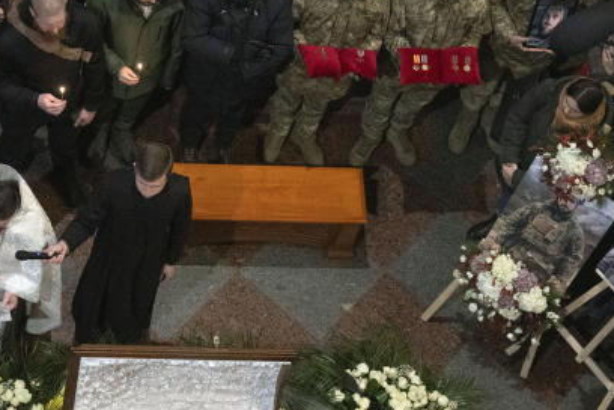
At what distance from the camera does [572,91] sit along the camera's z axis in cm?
769

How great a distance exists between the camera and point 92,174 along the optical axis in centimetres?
882

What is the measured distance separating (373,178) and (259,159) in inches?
34.6

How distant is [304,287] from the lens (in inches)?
337

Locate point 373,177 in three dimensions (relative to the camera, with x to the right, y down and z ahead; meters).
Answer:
(0.50, -0.21, 9.32)

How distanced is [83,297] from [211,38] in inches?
75.6

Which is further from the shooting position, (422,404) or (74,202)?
(74,202)

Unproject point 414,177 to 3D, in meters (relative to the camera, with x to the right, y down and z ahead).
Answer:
(0.81, -0.21, 9.36)

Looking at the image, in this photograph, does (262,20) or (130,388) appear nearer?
(130,388)

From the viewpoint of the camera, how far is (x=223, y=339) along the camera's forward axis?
7500 mm

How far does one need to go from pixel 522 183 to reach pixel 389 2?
1576mm

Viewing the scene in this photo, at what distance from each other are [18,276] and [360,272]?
9.09ft

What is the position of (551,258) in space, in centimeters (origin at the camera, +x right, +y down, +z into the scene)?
(154, 34, 782)

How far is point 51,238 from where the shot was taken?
6.81 meters

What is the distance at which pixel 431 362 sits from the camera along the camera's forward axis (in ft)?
27.6

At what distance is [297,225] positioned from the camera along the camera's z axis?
8.45 metres

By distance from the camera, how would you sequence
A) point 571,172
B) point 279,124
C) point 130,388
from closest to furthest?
1. point 130,388
2. point 571,172
3. point 279,124

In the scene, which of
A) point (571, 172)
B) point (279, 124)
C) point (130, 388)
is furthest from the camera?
point (279, 124)

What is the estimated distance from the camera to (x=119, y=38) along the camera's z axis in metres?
7.88

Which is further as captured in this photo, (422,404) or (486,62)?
(486,62)

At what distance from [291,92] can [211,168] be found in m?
0.83

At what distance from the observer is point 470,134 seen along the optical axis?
9534mm

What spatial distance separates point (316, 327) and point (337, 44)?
1.95m
